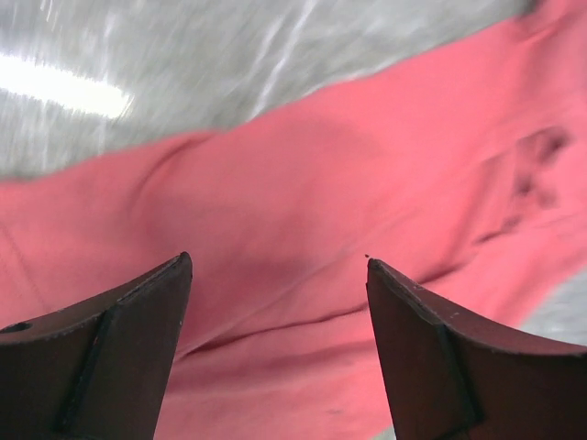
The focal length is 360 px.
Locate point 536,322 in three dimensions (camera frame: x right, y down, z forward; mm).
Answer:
(252, 103, 366)

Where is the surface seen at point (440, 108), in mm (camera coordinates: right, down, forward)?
(111, -85, 266)

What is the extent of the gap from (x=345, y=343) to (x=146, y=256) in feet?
0.493

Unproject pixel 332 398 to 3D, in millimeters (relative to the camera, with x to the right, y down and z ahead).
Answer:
(29, 128, 259)

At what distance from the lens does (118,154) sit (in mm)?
175

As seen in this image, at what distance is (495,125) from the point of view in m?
0.296

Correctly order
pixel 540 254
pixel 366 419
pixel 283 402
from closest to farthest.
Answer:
pixel 283 402, pixel 366 419, pixel 540 254

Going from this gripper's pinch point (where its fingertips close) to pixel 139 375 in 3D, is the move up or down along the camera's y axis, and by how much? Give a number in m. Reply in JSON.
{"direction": "down", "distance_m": 0.026}

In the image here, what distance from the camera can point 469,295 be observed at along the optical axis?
1.021 feet

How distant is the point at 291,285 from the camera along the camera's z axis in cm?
23.0

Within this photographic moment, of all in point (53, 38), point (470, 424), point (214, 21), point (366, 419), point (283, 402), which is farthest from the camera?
point (366, 419)

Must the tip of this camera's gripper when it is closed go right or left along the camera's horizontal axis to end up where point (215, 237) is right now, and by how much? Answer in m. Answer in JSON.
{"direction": "left", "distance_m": 0.037}

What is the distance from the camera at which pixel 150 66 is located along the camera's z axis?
176 millimetres

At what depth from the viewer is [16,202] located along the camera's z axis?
160mm

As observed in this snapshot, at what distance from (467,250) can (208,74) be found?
245 mm

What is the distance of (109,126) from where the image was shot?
172 millimetres

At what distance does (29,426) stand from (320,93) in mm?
204

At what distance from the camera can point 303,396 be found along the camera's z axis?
246mm

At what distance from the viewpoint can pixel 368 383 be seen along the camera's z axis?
0.892ft

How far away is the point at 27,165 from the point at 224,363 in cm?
14.7

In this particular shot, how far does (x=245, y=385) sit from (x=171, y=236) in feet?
0.350

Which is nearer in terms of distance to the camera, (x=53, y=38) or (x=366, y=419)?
(x=53, y=38)

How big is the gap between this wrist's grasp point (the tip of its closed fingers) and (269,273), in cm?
7.4

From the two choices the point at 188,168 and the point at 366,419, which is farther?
the point at 366,419

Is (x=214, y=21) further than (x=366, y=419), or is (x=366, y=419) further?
(x=366, y=419)

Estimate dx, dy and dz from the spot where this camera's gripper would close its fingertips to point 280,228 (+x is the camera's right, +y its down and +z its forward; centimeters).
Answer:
(-0.1, -1.4, 7.1)

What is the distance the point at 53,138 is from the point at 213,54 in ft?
0.289
